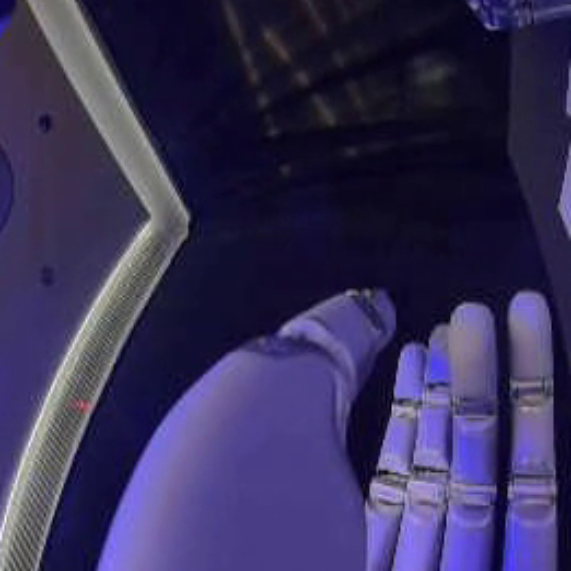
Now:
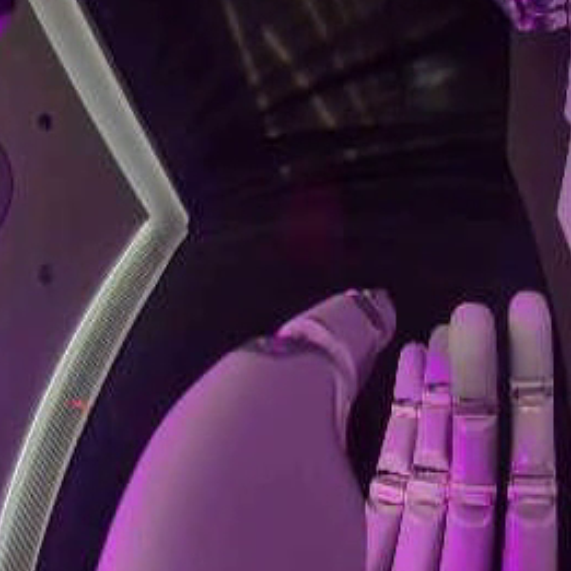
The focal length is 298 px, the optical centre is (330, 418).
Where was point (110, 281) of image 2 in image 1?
[111, 282]
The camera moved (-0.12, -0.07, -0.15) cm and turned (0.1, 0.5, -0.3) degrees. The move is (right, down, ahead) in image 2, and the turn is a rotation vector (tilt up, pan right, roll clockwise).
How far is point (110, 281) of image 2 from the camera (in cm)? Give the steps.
Match in image 1: (111, 282)
Lens distortion: too large to triangulate
Estimated depth ≈ 128.3 cm
